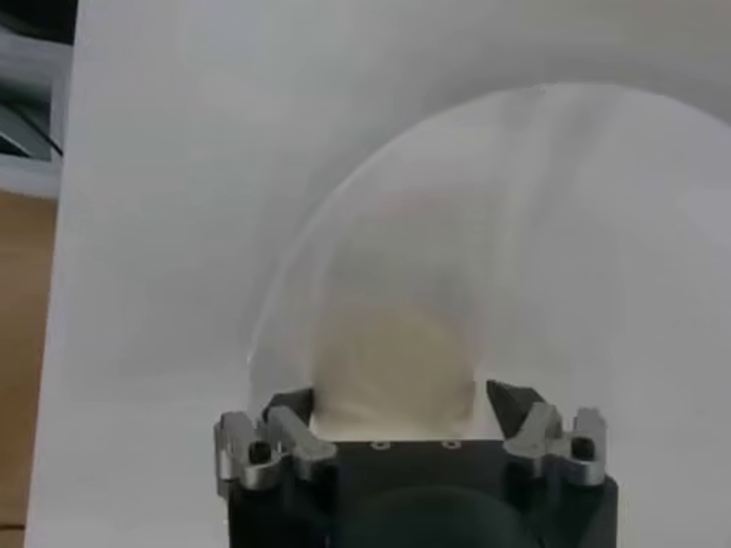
Estimate how far from the lens the baozi located at column 393, row 359 is.
=> Roughly 25.9 centimeters.
Does the spot at pixel column 127, row 152 lie beyond 40 centimeters of the camera?
=> No.
What's the depth of the spot at pixel column 439, row 192 in this frame?
=> Roughly 23.4 centimeters.
What's the z-distance of the spot at pixel column 182, row 518 from the camera?
=> Roughly 25.2 centimeters.
what depth is the spot at pixel column 728, row 58 at
=> Roughly 25.4 centimeters.
how far away is the spot at pixel column 76, row 91 from the camera in this shot
=> Roughly 23.7 centimeters.
